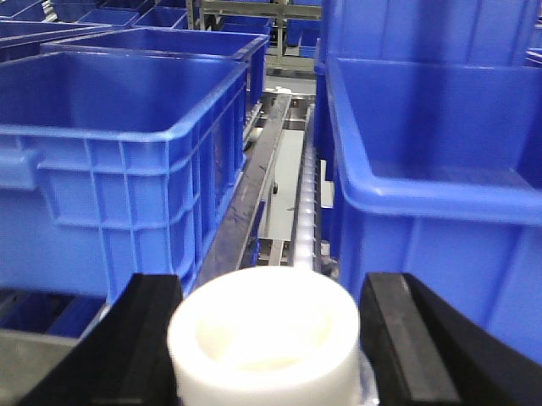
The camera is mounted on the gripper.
Q1. Pixel <383, 386> — depth? Reply in plain English.
A1. The camera is separated from pixel <383, 386> by 8.9 cm.

Q2. What distance separates pixel <152, 110> from the camera? Reply in plain English.
A2. From where the picture was taken, pixel <152, 110> is about 71.3 cm away.

Q3. Which object, the white-capped valve at <264, 342> or pixel <488, 290>, has more distance to the camera? Reply in plain English.
A3. Checking the white-capped valve at <264, 342> against pixel <488, 290>, the farther from the camera turns out to be pixel <488, 290>.

